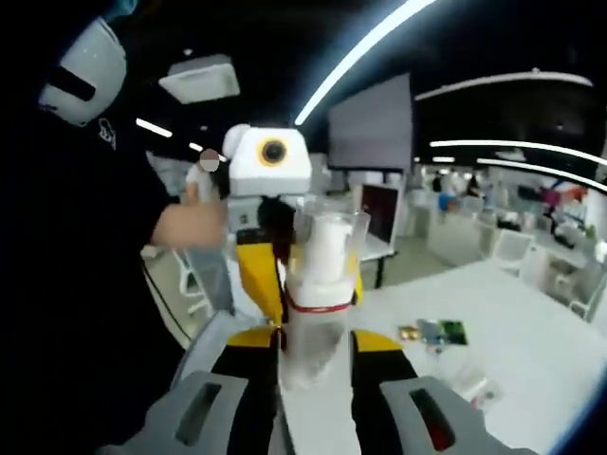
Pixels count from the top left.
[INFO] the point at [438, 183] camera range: 4.14 metres.
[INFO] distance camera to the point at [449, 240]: 2.46 metres.
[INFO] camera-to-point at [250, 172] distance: 0.16 metres.
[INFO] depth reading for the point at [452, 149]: 4.05 metres.
